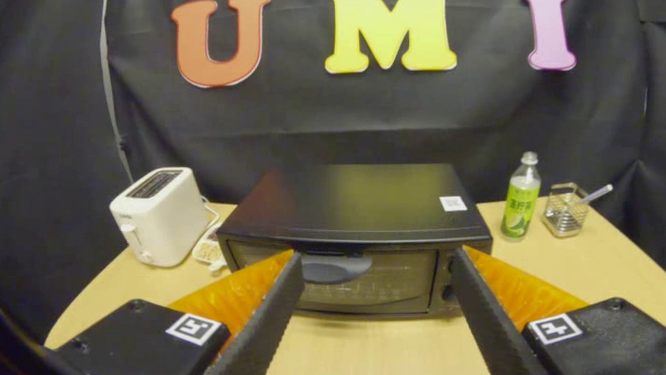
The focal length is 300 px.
Q1. How far back from the lens is the toaster oven seen at (354,237) in cm? No need to be exact. Just the number.
A1. 33

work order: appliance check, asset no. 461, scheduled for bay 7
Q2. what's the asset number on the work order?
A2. the asset number is 461.

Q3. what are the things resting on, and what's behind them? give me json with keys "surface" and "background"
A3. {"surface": "light wood-look table", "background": "black cloth with colorful letters"}

Q4. Who's closer to the camera, the spot at pixel (396,235) or the spot at pixel (420,58)?
A4. spot at pixel (396,235)

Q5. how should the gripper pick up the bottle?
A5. gently around its middle, keeping it upright

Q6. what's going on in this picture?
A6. two gripper fingers reach toward a black toaster oven on a table, with a white toaster on the left and a bottle and a small wire basket on the right.

